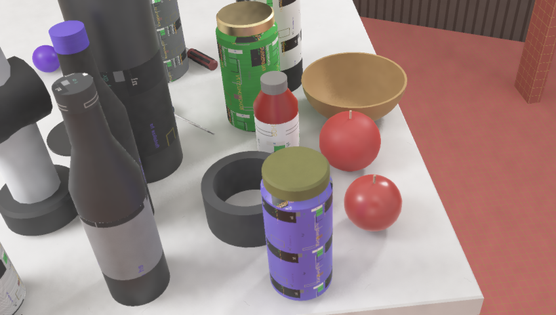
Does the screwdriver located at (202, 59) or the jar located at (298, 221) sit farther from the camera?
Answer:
The screwdriver
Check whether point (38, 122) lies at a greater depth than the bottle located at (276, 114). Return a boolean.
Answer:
True
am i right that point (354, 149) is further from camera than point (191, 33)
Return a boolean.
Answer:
False
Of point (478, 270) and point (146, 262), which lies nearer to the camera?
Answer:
Point (146, 262)
